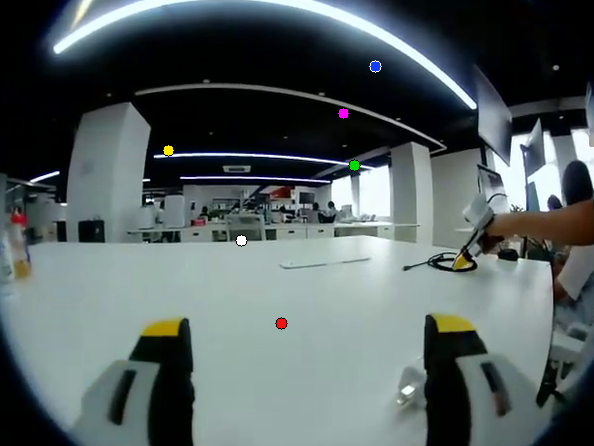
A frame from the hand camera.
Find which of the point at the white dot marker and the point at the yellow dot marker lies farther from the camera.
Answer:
The point at the yellow dot marker.
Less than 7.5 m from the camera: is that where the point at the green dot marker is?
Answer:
Yes.
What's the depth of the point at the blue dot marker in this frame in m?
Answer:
Approximately 1.90 m.
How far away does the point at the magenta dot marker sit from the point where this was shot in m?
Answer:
Approximately 3.26 m.
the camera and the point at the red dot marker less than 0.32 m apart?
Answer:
Yes.
